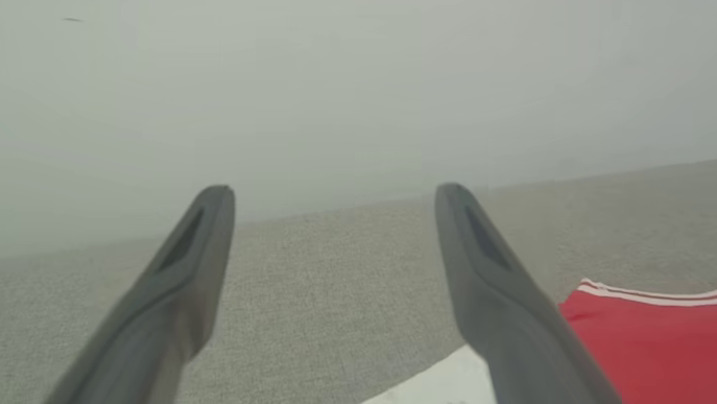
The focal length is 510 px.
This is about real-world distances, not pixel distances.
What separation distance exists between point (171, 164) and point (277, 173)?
11.5 centimetres

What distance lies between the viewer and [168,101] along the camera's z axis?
51.6 cm

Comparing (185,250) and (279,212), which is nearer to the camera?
(185,250)

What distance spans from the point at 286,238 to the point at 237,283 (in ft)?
0.231

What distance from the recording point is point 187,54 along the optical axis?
19.70 inches

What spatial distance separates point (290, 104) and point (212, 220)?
471 millimetres

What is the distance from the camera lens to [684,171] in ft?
1.679

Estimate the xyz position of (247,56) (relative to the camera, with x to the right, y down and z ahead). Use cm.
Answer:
(-11.4, -15.0, 51.5)

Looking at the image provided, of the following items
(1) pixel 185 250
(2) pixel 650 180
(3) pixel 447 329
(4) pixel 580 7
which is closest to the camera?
(1) pixel 185 250

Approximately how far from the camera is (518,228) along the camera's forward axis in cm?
41.3

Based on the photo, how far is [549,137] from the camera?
2.141 ft

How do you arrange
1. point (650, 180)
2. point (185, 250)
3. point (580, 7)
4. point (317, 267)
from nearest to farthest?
1. point (185, 250)
2. point (317, 267)
3. point (650, 180)
4. point (580, 7)

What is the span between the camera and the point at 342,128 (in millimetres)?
577

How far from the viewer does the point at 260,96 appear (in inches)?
21.15

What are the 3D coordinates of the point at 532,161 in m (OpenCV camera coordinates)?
(0.227, -0.054, 0.663)

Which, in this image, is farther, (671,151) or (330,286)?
(671,151)

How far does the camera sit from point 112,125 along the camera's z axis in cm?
51.3

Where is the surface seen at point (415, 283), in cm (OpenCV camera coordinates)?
(3.8, 5.4, 34.6)

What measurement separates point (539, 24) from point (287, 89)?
303 mm

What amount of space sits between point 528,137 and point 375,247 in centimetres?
34.7

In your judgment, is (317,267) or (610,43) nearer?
(317,267)

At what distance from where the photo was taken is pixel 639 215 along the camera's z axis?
42.2 centimetres

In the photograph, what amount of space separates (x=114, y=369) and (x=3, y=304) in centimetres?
34.8
